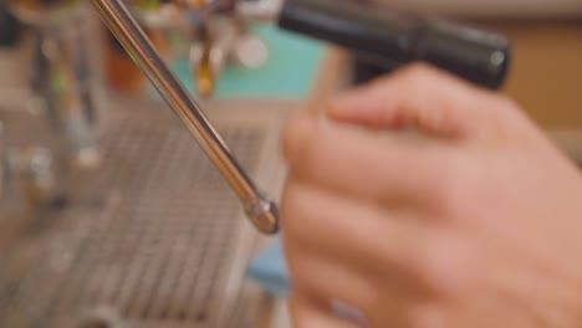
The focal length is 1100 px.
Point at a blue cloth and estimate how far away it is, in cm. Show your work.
Pixel: (281, 283)
Edges: (253, 261), (366, 323)
Size in pixels = √((366 − 253)² + (323 − 261)²) = 129 px
Physical size ≈ 7.0 cm
Depth = focal length × physical size ÷ size in pixels = 1100 × 7.0 ÷ 129 = 59.7 cm
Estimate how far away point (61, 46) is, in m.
0.673
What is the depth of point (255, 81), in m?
0.820
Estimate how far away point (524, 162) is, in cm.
42.7
